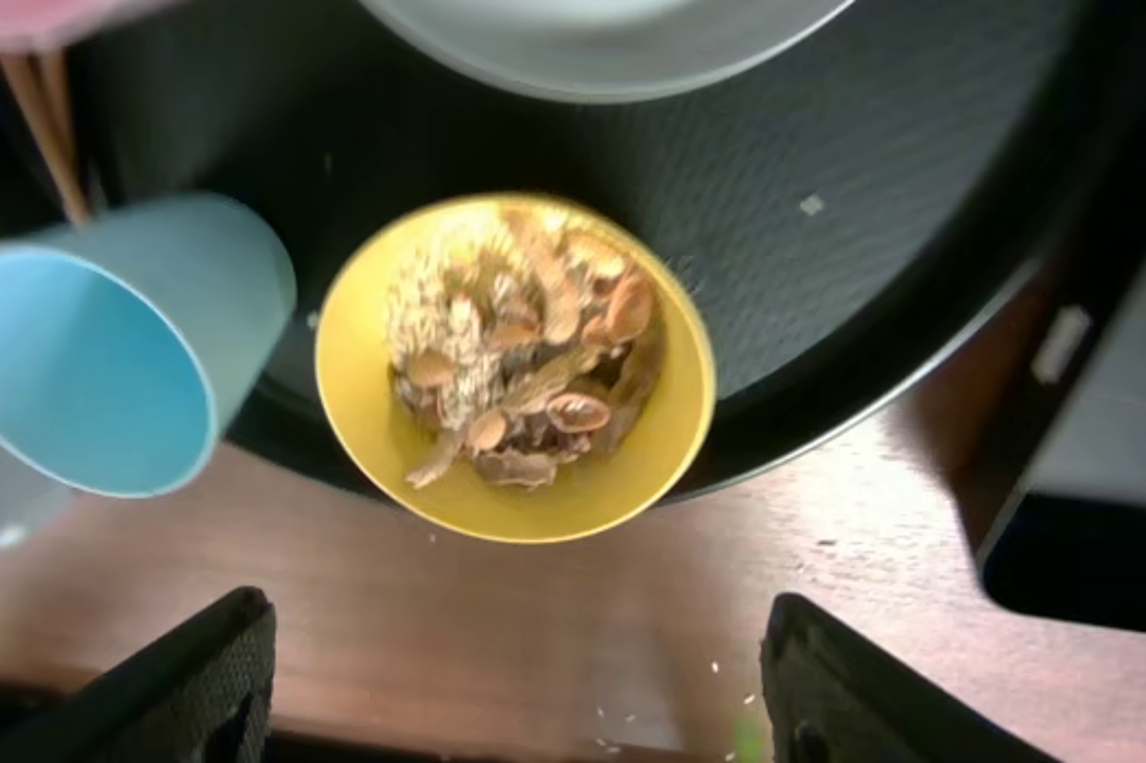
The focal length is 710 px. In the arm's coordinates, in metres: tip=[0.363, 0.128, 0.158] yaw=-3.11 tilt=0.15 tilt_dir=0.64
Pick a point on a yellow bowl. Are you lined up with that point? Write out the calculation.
Yellow bowl: pixel (554, 508)
Spot straight below the gripper: (574, 250)
Offset right in the image ≈ -0.003 m
Offset up in the image ≈ -0.085 m
Image right, in the arm's axes = (cos(yaw), sin(yaw)) = (cos(-3.11), sin(-3.11)) = (-1.000, -0.032)
Image up, in the arm's axes = (-sin(yaw), cos(yaw)) = (0.032, -1.000)
Move = offset right × image right + offset up × image up = -0.003 × (-1.000, -0.032) + (-0.085) × (0.032, -1.000) = (0.000, 0.085) m
New position = tip + move = (0.363, 0.128) + (0.000, 0.085) = (0.363, 0.213) m
Length of the move = √(0.000² + 0.085²) = 0.085 m
Lined up (within 0.02 m)? 0.085 ≥ 0.02, so no
